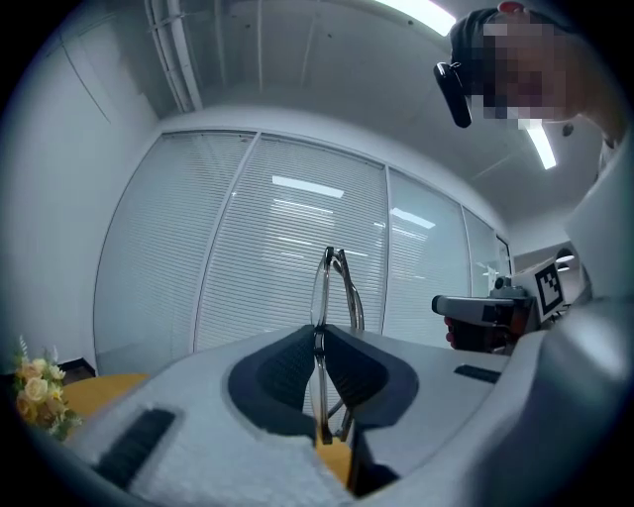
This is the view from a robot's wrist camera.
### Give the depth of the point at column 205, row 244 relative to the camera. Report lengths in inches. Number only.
29.4

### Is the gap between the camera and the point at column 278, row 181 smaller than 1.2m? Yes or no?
Yes.

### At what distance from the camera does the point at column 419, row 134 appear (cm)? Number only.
144.3

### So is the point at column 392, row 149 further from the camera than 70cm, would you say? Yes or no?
Yes.

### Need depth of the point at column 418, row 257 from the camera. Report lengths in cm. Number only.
100.4

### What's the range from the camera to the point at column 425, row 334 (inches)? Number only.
34.8

